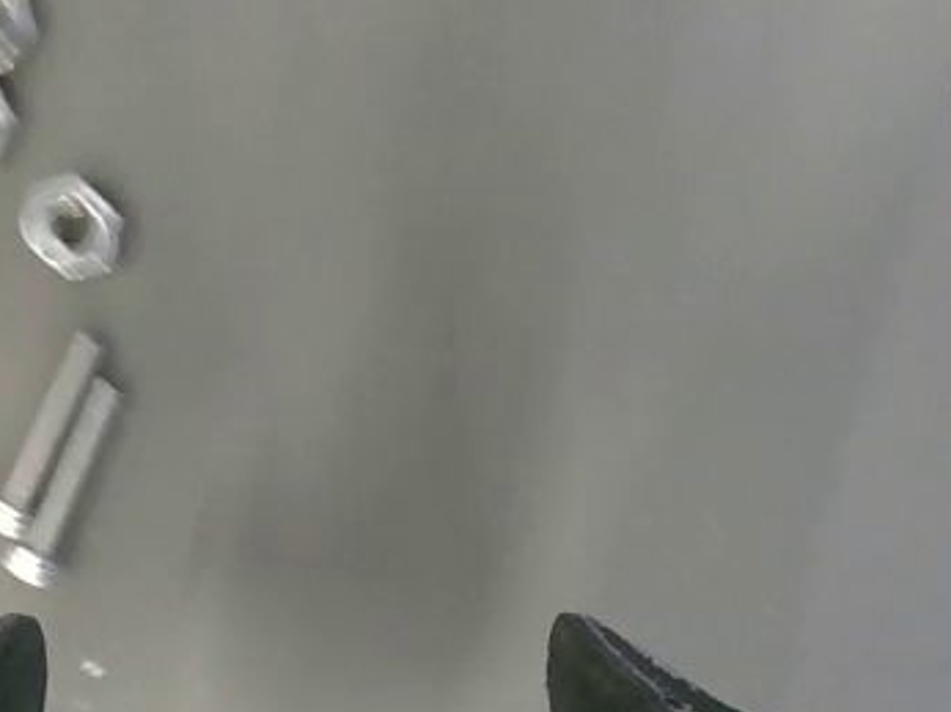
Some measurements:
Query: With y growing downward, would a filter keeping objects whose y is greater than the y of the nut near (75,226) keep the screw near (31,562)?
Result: yes
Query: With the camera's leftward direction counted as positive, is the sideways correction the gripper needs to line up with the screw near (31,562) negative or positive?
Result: positive
